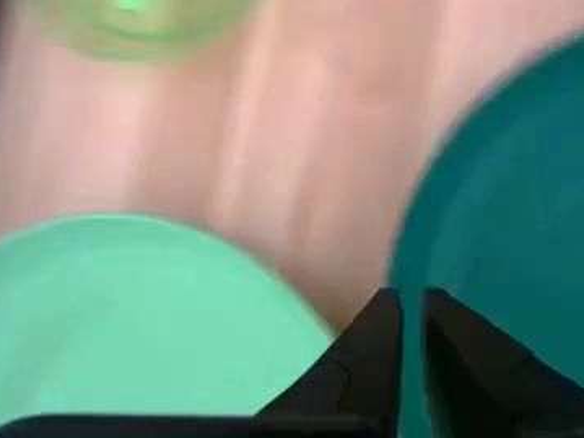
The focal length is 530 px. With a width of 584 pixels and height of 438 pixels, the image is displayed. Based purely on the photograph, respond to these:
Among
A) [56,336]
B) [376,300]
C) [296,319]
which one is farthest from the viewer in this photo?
[56,336]

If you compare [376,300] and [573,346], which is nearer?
[376,300]

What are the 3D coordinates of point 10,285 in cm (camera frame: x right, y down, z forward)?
(-13.9, 3.3, 28.1)

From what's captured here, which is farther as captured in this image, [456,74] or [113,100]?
[113,100]

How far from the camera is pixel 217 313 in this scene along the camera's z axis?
27.0 centimetres

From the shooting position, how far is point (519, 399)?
0.195 ft

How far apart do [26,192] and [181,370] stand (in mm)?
132

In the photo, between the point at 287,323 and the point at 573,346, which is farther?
the point at 287,323

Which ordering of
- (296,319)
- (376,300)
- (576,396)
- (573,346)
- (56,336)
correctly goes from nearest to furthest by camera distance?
(576,396) < (376,300) < (573,346) < (296,319) < (56,336)

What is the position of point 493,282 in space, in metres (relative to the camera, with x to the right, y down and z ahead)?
(0.078, 0.025, 0.196)

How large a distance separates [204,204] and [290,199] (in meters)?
0.05

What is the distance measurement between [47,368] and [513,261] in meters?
0.24

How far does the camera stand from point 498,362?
0.228 feet

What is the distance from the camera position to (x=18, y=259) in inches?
10.91

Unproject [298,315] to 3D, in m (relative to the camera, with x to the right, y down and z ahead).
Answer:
(0.004, 0.043, 0.240)

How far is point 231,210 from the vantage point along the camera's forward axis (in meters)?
0.28

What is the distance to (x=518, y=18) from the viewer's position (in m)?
0.24

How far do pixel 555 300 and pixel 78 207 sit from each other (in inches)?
9.60

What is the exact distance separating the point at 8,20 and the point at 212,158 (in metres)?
0.15

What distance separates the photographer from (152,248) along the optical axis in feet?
0.89

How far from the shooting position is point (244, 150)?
276mm

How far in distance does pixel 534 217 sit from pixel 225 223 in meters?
0.15

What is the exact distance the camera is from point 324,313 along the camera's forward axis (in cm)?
25.9
